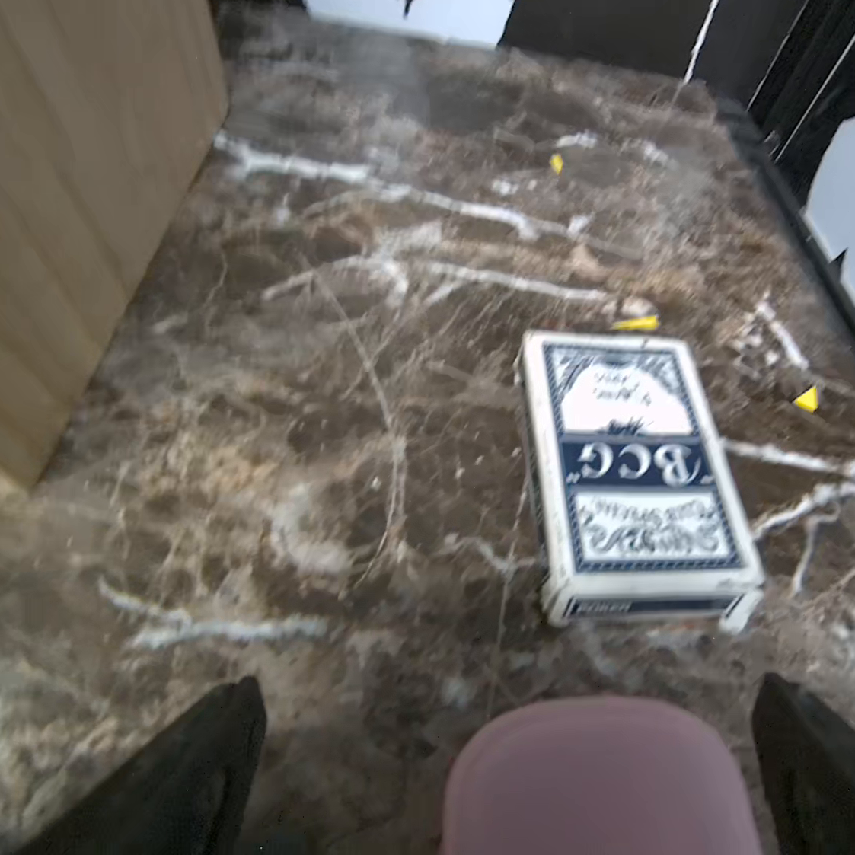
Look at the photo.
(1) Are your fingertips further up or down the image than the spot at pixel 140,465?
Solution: Down
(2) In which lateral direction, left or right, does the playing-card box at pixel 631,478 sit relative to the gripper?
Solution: Right
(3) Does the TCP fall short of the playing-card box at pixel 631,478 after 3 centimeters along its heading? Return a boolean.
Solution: True
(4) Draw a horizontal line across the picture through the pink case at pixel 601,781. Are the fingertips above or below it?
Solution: Above
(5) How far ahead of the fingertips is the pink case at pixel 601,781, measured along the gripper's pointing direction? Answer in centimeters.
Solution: 1.1 centimeters
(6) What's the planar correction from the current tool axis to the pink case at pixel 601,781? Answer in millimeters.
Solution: Right: 24 millimeters, down: 43 millimeters
